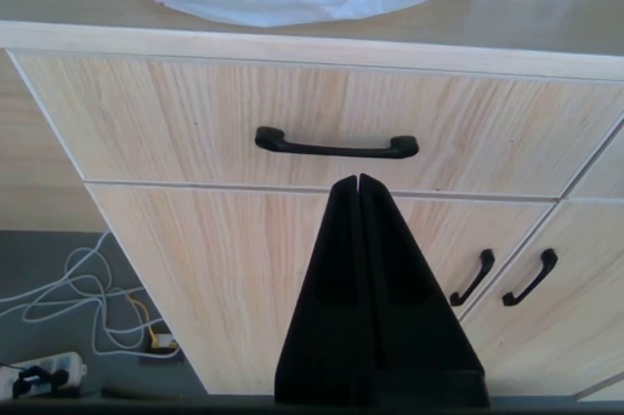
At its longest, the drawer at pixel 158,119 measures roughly 37.5 centimeters.
